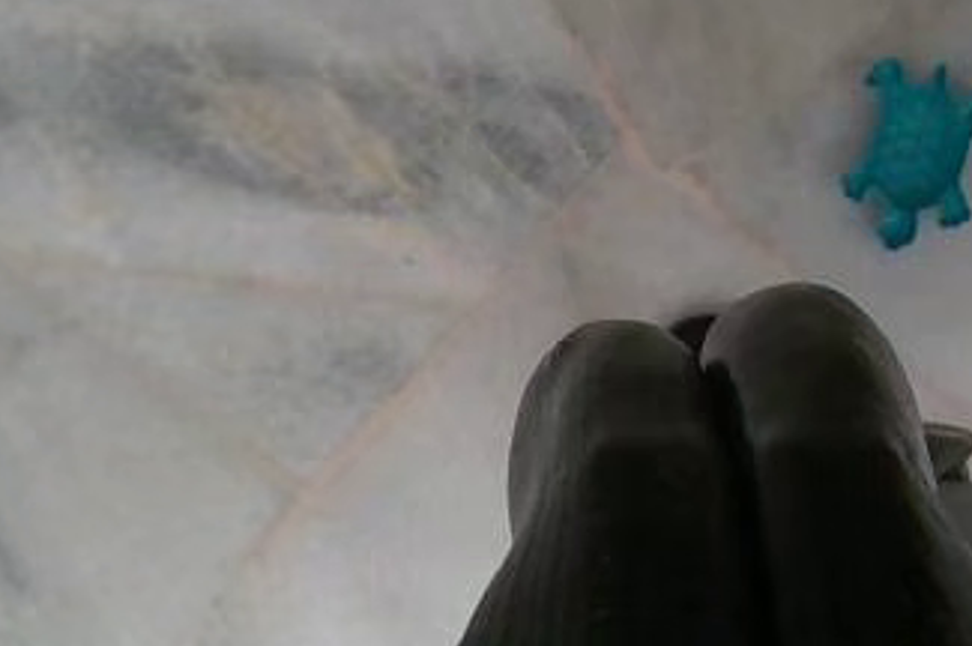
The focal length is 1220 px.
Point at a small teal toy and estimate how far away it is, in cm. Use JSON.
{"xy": [925, 121], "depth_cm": 63.7}
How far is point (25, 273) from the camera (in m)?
0.65
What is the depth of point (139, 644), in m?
0.65
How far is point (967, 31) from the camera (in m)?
0.64
